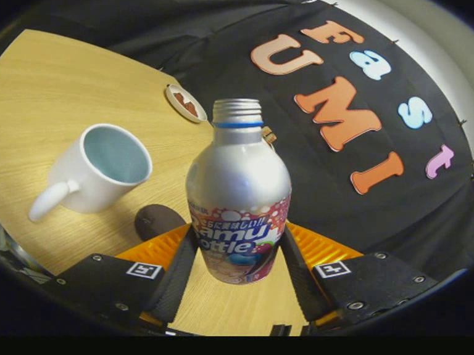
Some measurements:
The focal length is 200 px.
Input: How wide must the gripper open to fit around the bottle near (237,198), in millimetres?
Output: About 64 mm, judging by the image.
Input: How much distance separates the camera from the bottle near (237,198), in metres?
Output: 0.103 m, roughly.
